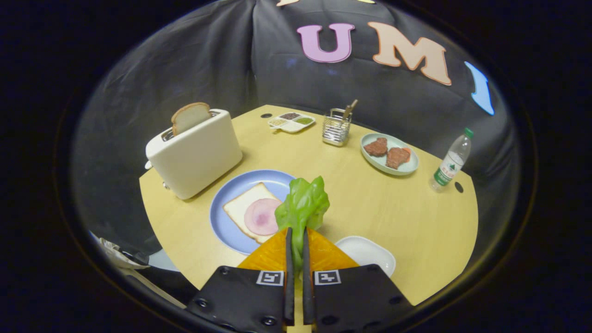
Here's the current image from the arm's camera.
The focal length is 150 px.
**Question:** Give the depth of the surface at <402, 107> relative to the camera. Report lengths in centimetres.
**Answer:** ~47.9cm.

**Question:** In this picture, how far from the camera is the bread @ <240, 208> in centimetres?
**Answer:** ~26.8cm.

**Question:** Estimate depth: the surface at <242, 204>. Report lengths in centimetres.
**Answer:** ~27.5cm.

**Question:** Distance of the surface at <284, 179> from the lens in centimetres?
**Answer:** ~33.1cm.

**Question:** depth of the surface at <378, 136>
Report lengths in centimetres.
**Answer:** ~48.3cm.

